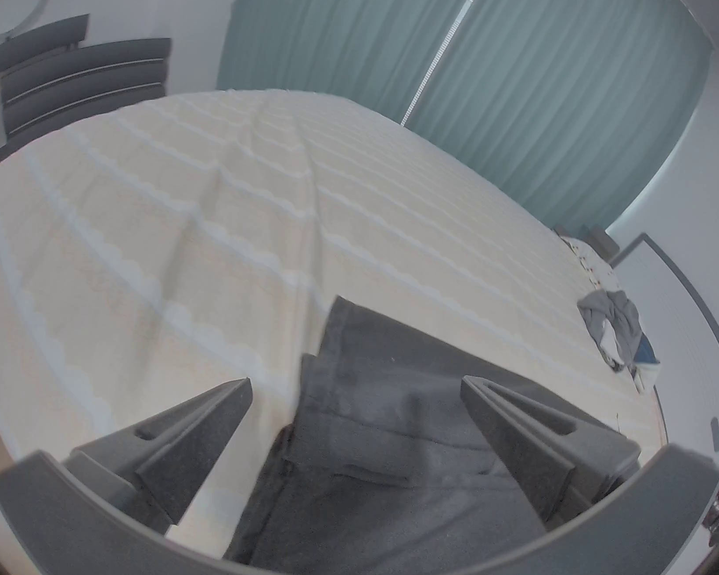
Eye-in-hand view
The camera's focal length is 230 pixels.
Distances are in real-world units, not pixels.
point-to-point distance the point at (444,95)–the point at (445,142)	30 centimetres.
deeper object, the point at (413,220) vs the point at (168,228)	The point at (413,220).
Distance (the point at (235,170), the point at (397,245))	21 centimetres.
